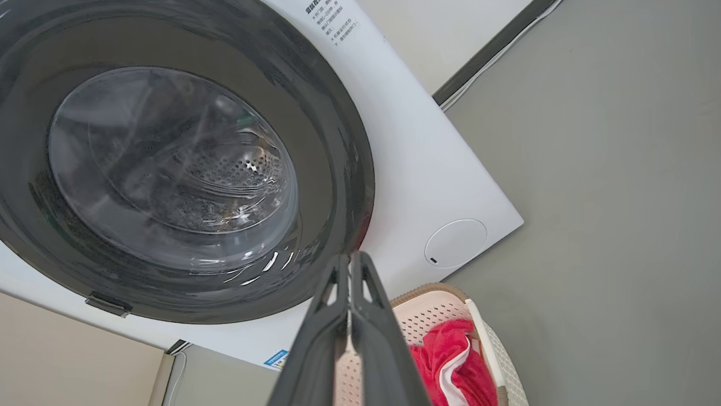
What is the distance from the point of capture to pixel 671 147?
52.7cm

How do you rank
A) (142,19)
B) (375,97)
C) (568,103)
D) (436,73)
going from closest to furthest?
(142,19) → (375,97) → (568,103) → (436,73)

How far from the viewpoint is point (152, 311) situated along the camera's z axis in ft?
1.702

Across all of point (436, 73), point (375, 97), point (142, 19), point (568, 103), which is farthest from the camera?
point (436, 73)

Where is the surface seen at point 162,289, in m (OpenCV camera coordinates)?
(-0.344, 0.149, 0.517)

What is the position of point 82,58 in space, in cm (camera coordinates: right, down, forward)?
(-29.0, -15.1, 32.1)

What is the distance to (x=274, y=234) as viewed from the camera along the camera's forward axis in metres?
0.526

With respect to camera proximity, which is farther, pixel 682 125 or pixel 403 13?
pixel 403 13

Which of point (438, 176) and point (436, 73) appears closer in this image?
point (438, 176)

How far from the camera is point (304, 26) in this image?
364mm

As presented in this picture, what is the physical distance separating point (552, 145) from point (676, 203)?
0.878 ft

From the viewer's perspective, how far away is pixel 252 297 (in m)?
0.549

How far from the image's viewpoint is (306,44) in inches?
13.15

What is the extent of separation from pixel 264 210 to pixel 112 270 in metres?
0.261

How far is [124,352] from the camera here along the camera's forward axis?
1.324m

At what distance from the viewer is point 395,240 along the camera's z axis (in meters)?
0.584

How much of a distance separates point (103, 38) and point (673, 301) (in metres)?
0.735

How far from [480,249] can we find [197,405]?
118.4 centimetres

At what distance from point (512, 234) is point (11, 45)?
0.771 metres

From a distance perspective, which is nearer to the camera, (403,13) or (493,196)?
(493,196)

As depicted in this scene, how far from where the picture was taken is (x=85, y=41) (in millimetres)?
310

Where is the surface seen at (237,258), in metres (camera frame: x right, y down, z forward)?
(-0.219, 0.097, 0.545)

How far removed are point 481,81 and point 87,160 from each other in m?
1.025
